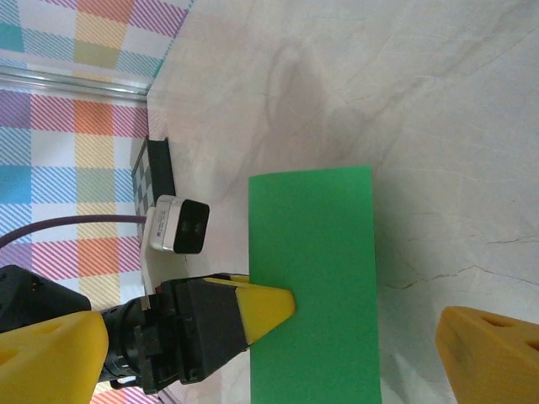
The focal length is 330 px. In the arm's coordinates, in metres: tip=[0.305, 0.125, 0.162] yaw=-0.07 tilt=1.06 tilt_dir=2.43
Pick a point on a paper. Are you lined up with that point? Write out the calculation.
Paper: pixel (320, 253)
Going straight down, the gripper lands at: (501, 279)
Error right in the picture ≈ -0.078 m
Error up in the picture ≈ 0.014 m
Picture right, in the arm's axes = (cos(yaw), sin(yaw)) = (cos(-0.07), sin(-0.07)) = (0.998, -0.070)
Picture up, in the arm's axes = (-sin(yaw), cos(yaw)) = (0.070, 0.998)
Move = error right × picture right + error up × picture up = -0.078 × (0.998, -0.070) + 0.014 × (0.070, 0.998) = (-0.077, 0.019) m
Goal = tip + move = (0.305, 0.125) + (-0.077, 0.019) = (0.228, 0.144) m
Length of the move = √((-0.077)² + 0.019²) = 0.079 m
Lined up (within 0.02 m)? 0.079 ≥ 0.02, so no
